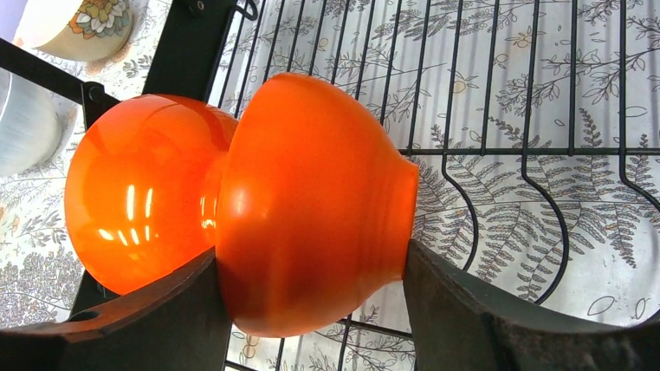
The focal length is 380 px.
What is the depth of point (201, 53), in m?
0.27
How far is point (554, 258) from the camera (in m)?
0.17
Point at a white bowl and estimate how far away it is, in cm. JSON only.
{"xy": [22, 141], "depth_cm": 35.8}
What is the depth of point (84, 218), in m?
0.15
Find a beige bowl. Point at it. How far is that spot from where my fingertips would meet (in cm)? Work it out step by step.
Where the fingertips would meet: pixel (319, 248), depth ≈ 14.9 cm
Beige bowl: pixel (76, 20), depth ≈ 33.4 cm
Forward = object depth - fingertip depth = 33.4 - 14.9 = 18.5 cm
Right of the fingertips ≈ -22.0 cm
Down from the fingertips ≈ -18.2 cm
Total distance = √(forward² + right² + down²) = √(18.5² + (-22.0)² + (-18.2)²) = 34.0 cm
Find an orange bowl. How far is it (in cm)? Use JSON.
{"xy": [143, 182], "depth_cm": 14.6}
